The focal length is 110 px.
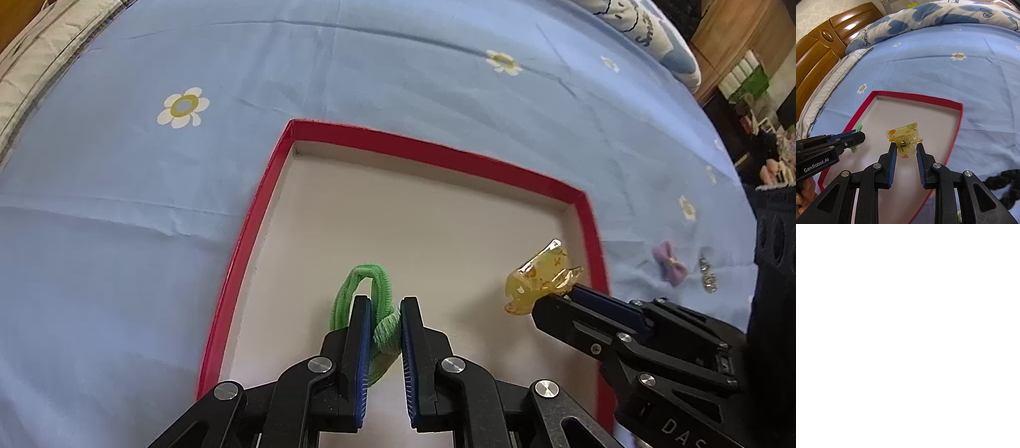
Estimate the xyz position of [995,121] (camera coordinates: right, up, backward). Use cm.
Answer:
(14.0, -1.2, -12.7)

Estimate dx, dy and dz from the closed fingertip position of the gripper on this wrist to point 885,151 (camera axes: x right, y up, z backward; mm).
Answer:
(-38, -24, -46)

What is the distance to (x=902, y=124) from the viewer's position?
0.193 meters

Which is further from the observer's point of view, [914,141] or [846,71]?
[846,71]

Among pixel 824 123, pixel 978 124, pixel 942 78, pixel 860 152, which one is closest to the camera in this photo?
pixel 978 124

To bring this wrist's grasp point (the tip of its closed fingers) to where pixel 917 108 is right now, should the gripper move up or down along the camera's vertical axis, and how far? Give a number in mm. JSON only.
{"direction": "up", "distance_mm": 51}

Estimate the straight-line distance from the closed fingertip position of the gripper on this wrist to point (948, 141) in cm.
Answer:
6.4

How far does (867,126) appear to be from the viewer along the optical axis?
0.226 meters

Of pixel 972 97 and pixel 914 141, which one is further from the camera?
pixel 972 97

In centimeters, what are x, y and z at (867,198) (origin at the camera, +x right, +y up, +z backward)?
(-2.2, -4.6, -4.0)

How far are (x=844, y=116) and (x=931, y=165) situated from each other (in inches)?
11.88

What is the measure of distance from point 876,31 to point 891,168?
0.838 m

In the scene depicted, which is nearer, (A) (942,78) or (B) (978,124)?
(B) (978,124)

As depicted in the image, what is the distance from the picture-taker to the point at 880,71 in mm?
349

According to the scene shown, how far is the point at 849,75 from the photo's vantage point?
496 millimetres

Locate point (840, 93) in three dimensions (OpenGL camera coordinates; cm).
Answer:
(-30.7, 8.8, -40.7)

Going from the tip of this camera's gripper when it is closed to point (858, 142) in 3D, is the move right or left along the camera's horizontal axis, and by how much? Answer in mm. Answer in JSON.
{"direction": "left", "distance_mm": 77}

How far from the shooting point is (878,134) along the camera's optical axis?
0.201 meters

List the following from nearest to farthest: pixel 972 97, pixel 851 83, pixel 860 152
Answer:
pixel 972 97 < pixel 860 152 < pixel 851 83

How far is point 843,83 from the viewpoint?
0.476 meters

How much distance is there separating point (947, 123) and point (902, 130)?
81 millimetres

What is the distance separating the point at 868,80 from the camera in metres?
0.350

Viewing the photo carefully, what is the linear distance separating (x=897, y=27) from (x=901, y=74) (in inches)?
20.64

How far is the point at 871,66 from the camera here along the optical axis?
418mm

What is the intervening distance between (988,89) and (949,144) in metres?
0.135

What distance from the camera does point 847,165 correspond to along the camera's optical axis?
18.1 cm

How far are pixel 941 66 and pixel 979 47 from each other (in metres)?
0.174
